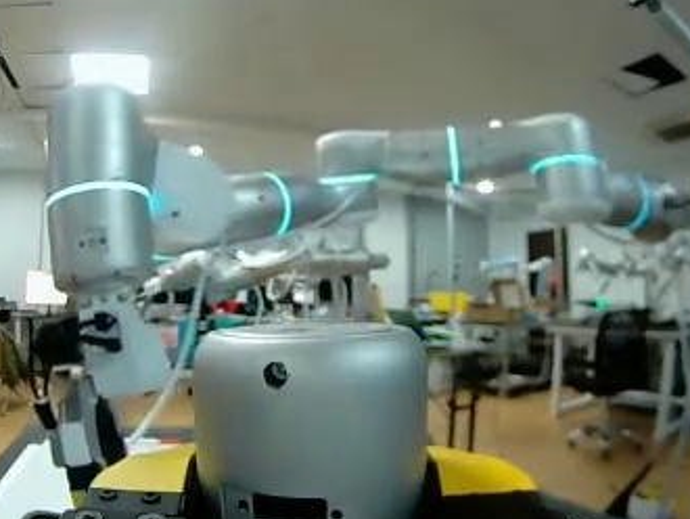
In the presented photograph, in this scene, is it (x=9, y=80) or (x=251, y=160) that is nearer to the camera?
(x=9, y=80)

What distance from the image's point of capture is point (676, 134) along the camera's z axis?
143.93 inches

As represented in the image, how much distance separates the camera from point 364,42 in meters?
2.702

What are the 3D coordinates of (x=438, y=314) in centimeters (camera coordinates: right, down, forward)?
(107.4, 63.7, 500.8)

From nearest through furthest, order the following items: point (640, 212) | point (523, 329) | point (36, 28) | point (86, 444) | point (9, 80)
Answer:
point (86, 444) < point (640, 212) < point (36, 28) < point (9, 80) < point (523, 329)

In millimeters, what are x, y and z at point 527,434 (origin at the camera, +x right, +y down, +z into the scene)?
(1302, 1225, 2773)

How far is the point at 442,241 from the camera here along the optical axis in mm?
5115

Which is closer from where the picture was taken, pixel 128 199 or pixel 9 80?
pixel 128 199

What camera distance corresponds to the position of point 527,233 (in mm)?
5509

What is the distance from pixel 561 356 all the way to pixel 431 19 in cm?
268.5

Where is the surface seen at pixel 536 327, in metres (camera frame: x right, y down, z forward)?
(1.922, 0.677, 4.123)

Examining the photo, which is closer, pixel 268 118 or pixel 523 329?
pixel 268 118

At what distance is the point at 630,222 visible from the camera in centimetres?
75.6

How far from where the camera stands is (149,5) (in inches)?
82.57

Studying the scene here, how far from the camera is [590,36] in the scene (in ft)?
7.620

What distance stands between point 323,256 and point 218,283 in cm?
58.7

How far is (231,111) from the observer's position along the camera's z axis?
12.185 feet

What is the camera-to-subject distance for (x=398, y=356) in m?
0.080

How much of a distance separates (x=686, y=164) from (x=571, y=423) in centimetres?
321.7

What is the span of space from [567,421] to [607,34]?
2767 mm

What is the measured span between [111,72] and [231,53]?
94.5 cm

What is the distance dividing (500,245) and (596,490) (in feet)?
12.906

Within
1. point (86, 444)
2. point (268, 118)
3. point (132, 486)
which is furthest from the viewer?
point (268, 118)
